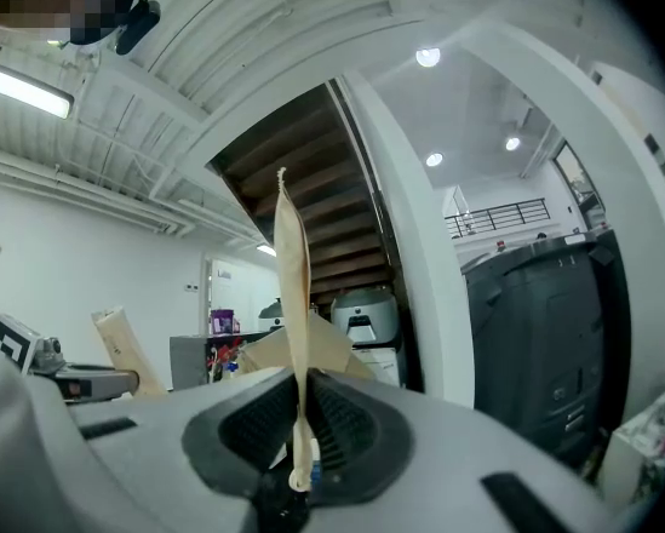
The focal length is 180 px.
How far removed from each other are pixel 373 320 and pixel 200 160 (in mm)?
1955

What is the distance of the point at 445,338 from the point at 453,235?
624.9cm

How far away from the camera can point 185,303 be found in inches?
79.16

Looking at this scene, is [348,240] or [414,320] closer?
[414,320]

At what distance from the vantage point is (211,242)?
8.417 feet

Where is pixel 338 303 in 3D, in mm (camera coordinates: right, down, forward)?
(51, 296, 1453)

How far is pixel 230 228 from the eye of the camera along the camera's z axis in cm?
235.8

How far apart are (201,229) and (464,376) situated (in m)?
3.28

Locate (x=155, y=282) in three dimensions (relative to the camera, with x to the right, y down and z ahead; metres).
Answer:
(-2.239, 0.171, 1.694)

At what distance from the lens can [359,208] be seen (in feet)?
5.88

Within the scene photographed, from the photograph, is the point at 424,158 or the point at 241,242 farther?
the point at 424,158

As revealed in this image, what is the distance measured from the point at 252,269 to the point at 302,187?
2170 millimetres

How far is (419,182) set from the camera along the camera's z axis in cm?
59.4

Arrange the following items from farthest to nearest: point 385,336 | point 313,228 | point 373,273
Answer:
point 373,273, point 313,228, point 385,336

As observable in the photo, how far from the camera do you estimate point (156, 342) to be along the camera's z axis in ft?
4.99

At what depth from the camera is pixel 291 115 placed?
4.089 feet

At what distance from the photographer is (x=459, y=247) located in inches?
202.56

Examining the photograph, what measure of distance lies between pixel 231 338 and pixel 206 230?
2440 millimetres

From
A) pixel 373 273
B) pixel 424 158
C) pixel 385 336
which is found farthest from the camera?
pixel 424 158

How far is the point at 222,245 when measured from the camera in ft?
9.01

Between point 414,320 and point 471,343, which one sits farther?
point 414,320

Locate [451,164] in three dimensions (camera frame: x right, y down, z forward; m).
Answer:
(3.586, -3.053, 4.770)

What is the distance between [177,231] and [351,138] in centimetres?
243.4
